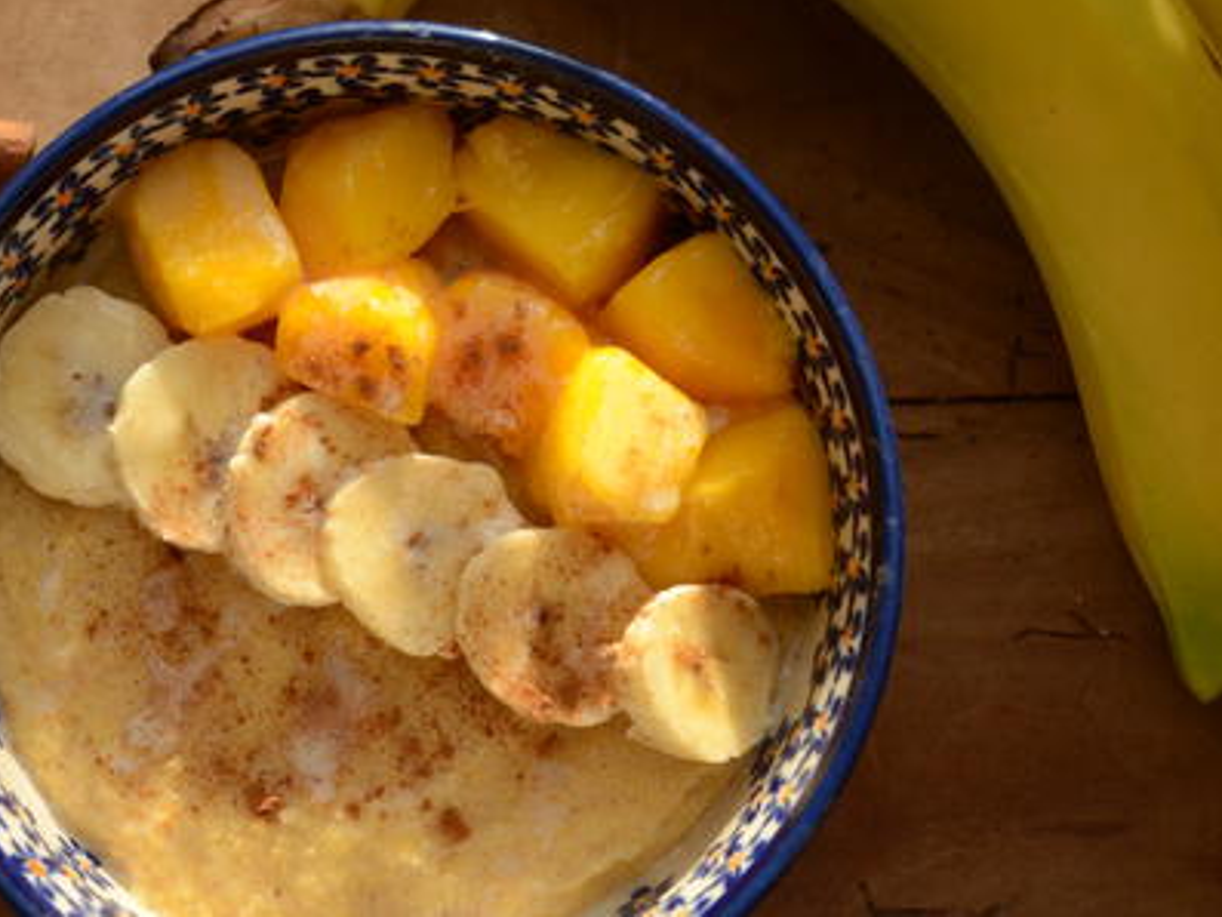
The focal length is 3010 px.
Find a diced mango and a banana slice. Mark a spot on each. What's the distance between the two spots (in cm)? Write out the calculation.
Diced mango: pixel (558, 204), depth ≈ 42.6 cm
Banana slice: pixel (69, 392), depth ≈ 43.1 cm
Offset across the image ≈ 7.5 cm
Depth offset = 43.1 − 42.6 = 0.5 cm
Distance = √(offset across the image² + depth offset²) = √(7.5² + 0.5²) = 7.5 cm
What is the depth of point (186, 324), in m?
0.430
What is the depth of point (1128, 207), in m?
0.414
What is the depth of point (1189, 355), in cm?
41.5
